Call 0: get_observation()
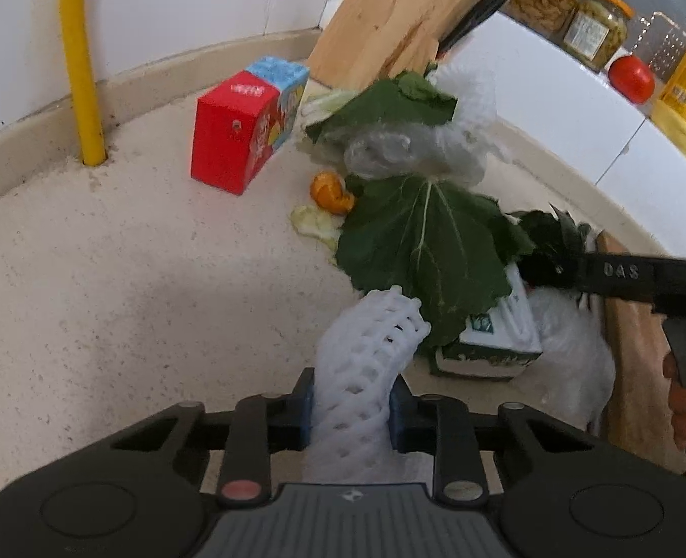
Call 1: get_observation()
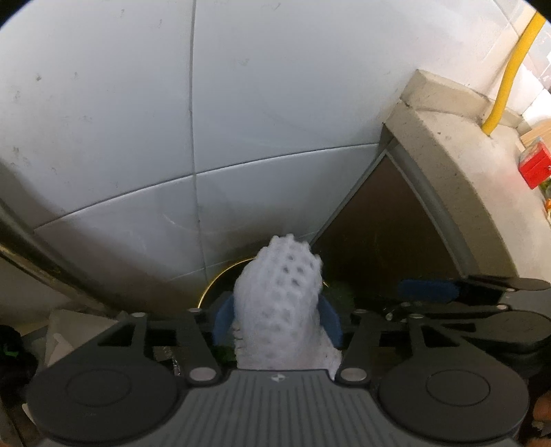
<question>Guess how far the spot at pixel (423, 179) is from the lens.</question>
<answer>approx. 9.4 in</answer>
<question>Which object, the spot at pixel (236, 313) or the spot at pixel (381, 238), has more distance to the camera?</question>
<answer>the spot at pixel (381, 238)</answer>
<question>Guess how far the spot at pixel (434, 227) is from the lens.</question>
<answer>approx. 9.7 in</answer>
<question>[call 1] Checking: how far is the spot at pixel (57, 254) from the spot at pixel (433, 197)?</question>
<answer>approx. 15.8 in</answer>
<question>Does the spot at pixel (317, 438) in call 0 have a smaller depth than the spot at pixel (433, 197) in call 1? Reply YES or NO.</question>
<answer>YES</answer>
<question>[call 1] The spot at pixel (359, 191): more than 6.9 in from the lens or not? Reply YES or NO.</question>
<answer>YES</answer>
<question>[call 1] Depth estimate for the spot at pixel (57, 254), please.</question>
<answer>approx. 7.6 in</answer>
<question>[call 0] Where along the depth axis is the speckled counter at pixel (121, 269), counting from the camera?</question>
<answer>approx. 7.4 in</answer>
